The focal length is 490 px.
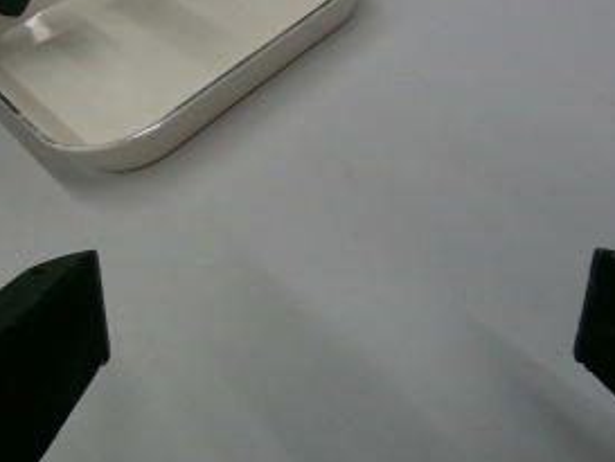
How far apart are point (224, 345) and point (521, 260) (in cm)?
8.2

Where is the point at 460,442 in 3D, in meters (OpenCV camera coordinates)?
(0.034, 0.047, 0.108)

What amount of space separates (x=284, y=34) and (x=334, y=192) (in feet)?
0.207

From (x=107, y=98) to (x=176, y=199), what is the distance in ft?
0.216

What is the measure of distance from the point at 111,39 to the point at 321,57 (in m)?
0.098

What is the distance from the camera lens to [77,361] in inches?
3.09

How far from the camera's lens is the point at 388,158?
15.9 centimetres

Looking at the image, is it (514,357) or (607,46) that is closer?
(514,357)

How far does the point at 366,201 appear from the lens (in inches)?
5.91

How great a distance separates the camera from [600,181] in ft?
0.474

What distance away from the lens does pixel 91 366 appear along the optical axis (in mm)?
82

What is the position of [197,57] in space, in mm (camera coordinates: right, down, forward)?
(-46, -72, 201)

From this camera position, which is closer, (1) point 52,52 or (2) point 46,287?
(2) point 46,287

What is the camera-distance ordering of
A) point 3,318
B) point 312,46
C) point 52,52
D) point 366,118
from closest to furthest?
1. point 3,318
2. point 366,118
3. point 312,46
4. point 52,52

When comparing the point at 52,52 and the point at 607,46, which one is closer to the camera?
the point at 607,46

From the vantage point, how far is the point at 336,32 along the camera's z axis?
0.666ft

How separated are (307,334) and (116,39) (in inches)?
6.64

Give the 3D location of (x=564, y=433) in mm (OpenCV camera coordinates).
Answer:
(55, 44, 107)

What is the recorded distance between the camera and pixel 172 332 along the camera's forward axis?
5.19 inches

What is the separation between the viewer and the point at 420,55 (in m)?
0.188

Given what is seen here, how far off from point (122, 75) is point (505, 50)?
0.496 feet

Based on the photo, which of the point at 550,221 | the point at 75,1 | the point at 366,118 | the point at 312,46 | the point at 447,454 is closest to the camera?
the point at 447,454

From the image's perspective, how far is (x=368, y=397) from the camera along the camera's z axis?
0.116 meters
